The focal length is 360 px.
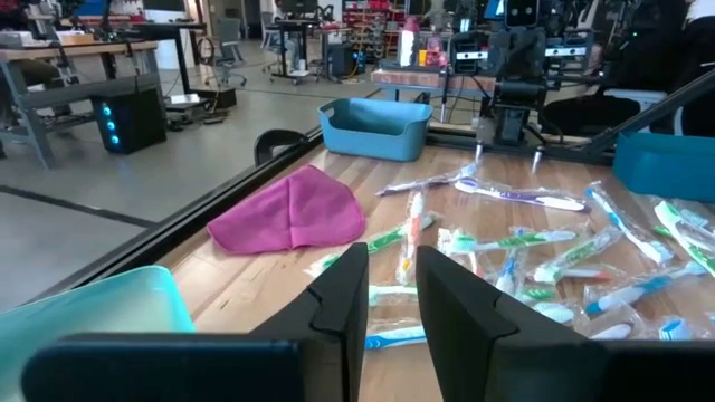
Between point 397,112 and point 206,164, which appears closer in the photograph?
point 397,112

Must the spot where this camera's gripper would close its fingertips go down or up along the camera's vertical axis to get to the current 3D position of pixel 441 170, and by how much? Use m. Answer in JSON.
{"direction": "up", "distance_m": 0.080}

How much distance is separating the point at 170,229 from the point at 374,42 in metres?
5.201

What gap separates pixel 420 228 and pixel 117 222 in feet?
7.603

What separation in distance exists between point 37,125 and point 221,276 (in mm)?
3472

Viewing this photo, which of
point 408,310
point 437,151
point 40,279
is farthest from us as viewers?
point 40,279

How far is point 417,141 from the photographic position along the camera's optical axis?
2.134ft

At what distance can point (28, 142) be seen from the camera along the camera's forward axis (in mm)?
2971

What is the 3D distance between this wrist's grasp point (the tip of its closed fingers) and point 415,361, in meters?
0.198

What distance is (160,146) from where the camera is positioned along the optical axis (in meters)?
3.399

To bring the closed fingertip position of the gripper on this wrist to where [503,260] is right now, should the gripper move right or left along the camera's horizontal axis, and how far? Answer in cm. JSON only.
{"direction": "right", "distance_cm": 14.2}

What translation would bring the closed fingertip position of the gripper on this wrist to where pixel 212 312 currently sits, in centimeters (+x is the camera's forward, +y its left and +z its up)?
(21.0, 14.0, -7.5)

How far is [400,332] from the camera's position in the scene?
29.6 cm

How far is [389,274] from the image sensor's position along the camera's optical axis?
1.223 feet

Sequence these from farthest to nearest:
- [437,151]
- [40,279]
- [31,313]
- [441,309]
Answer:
[40,279] → [437,151] → [31,313] → [441,309]

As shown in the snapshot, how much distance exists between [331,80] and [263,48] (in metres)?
1.193

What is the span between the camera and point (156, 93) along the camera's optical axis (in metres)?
3.410

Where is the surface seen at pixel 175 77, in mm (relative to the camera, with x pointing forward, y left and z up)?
(4493, 2298, 1596)

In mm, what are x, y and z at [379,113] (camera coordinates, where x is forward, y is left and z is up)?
(764, -41, 194)

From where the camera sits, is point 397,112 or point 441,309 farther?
point 397,112

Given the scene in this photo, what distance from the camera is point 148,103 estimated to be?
131.42 inches

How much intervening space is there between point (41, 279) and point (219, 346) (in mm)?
2262

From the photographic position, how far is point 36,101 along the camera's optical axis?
2.758m

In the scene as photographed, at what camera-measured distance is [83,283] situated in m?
0.320

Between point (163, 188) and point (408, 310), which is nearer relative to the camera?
point (408, 310)

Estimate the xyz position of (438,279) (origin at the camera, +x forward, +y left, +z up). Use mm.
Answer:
(83, -18, -17)

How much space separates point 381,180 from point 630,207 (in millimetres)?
364
